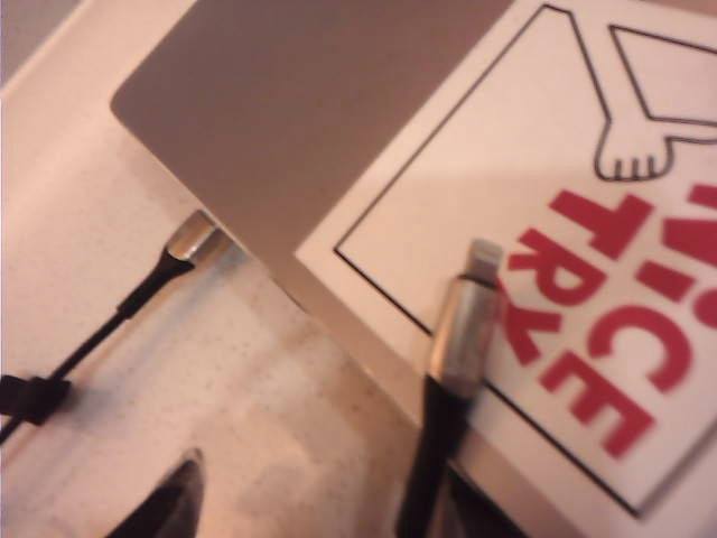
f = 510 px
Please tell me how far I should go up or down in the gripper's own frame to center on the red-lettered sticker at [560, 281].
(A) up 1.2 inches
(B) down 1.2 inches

(A) up 1.2 inches

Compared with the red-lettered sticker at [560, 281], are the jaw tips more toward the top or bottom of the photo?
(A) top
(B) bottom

(B) bottom

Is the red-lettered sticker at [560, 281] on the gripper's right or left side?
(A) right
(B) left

(A) right

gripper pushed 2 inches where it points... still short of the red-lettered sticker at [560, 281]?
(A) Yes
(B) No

(B) No

